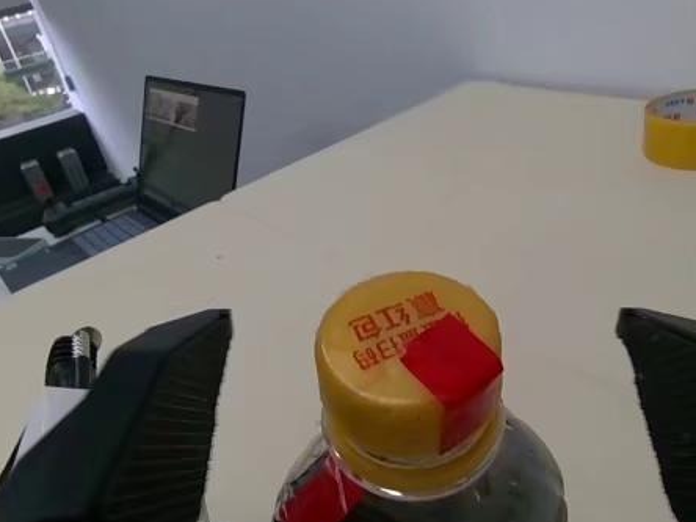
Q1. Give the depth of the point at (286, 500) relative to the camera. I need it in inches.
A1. Looks like 5.1 inches.

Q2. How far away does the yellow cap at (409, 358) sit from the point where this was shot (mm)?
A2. I'd estimate 97 millimeters.

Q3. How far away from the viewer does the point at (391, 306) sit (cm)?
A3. It's roughly 10.5 centimeters from the lens.

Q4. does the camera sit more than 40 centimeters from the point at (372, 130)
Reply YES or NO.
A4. YES.

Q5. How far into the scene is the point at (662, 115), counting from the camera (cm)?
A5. I'd estimate 52.5 centimeters.

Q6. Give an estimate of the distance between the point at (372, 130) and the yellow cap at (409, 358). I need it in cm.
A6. ~68.2 centimeters

